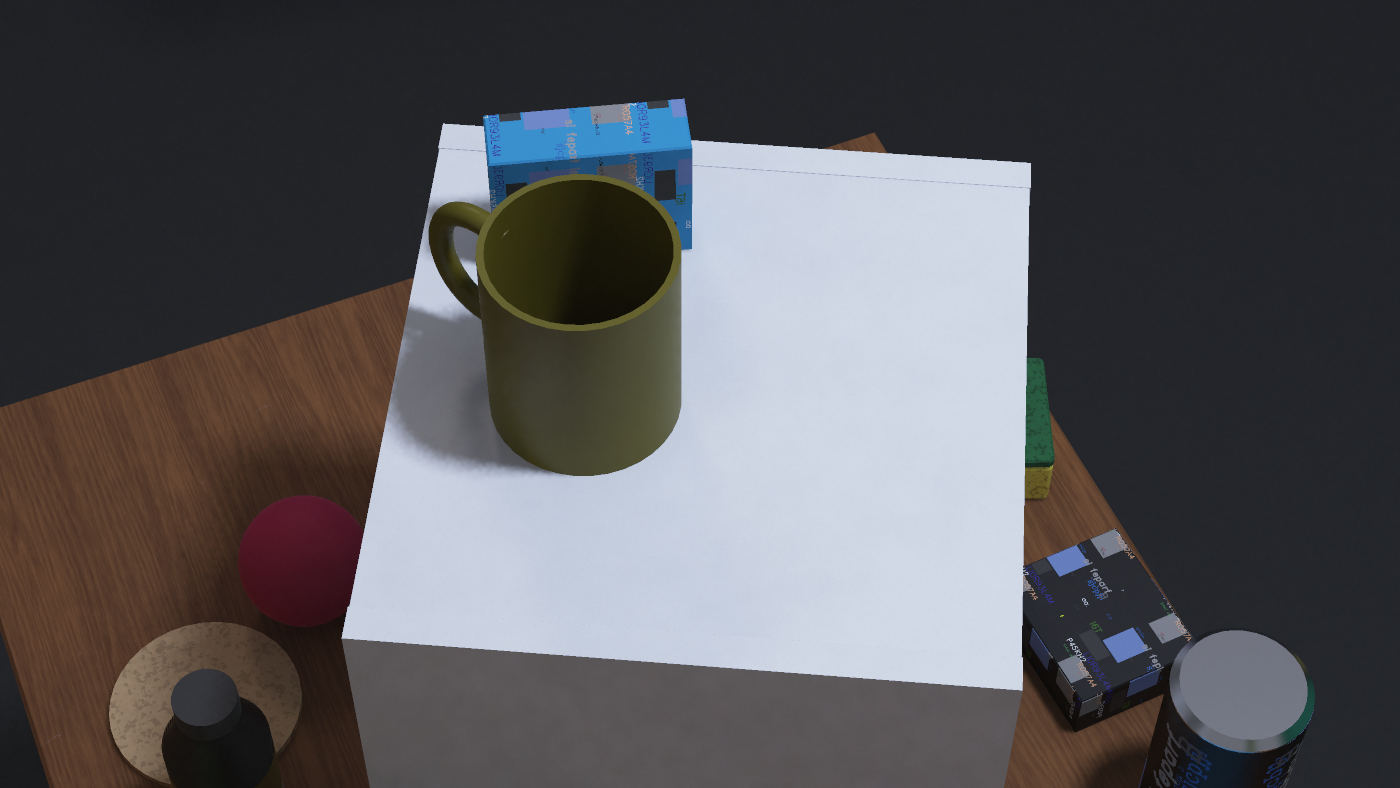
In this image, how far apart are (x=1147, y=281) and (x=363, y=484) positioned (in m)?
1.118

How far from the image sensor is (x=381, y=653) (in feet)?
3.405

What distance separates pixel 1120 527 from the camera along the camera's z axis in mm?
1425

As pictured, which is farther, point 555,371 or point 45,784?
point 45,784

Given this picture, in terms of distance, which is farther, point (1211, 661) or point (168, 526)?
point (168, 526)

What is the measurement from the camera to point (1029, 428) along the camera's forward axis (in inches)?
55.91

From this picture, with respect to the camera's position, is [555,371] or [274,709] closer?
[555,371]

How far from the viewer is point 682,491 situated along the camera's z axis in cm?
107.4

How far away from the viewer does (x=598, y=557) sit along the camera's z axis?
1.055 m

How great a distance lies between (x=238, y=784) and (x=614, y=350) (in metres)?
0.340

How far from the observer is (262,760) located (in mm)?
1237

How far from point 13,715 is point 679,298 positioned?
4.038ft

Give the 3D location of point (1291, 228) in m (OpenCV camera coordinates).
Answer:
(0.533, -0.149, 2.424)

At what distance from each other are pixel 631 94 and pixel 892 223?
1.384 metres

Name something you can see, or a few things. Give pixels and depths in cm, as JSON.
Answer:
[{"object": "mug", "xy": [574, 278], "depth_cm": 109.8}, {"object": "bottle", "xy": [217, 737], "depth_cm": 121.4}]

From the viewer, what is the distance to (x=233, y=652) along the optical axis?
1.371 meters

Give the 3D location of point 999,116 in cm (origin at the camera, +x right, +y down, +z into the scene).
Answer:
(27.9, -25.8, 250.6)

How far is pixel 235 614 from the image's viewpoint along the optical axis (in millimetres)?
1390
